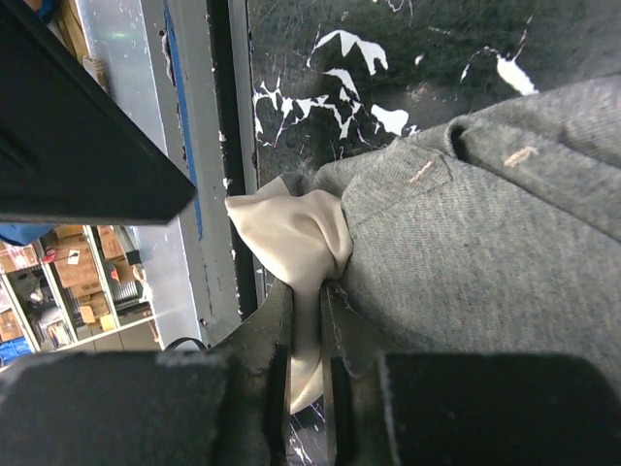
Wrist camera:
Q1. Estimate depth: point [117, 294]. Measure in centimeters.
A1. The distance from the camera to point [117, 294] is 295.7 cm.

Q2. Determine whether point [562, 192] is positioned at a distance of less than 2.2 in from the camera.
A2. no

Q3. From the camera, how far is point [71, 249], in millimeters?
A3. The camera sees point [71, 249] at a depth of 2811 mm.

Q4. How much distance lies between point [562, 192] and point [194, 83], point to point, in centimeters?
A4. Straight-line distance, point [562, 192] to point [194, 83]: 21.3 cm.

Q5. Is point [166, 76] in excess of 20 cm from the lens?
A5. yes

